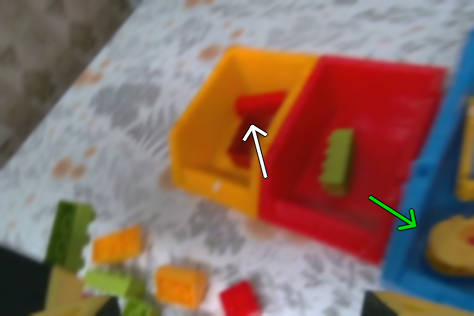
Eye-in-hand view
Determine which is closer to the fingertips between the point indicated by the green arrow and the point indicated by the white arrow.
the point indicated by the green arrow
